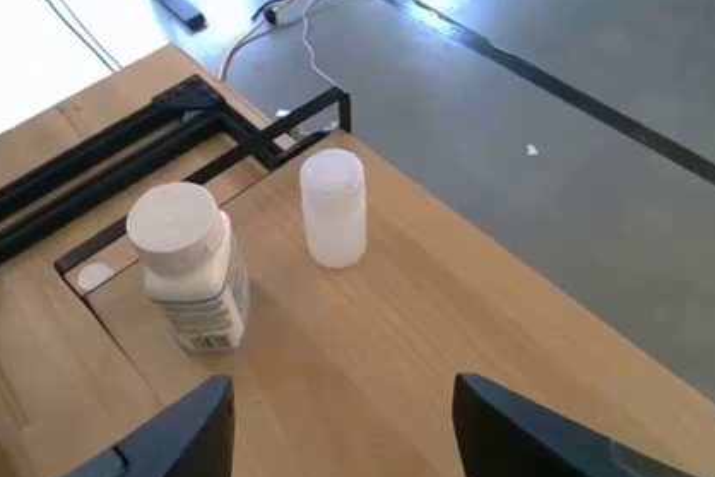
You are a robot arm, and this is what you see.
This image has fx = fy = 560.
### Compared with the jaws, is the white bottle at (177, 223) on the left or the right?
Looks like left.

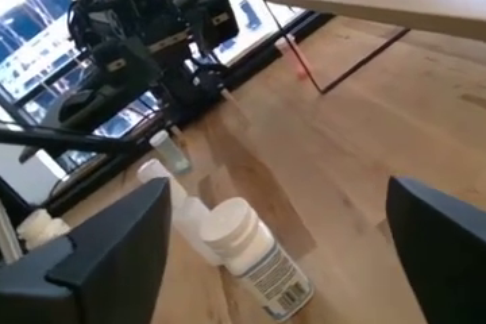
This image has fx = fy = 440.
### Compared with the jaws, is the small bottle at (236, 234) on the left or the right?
Looks like left.

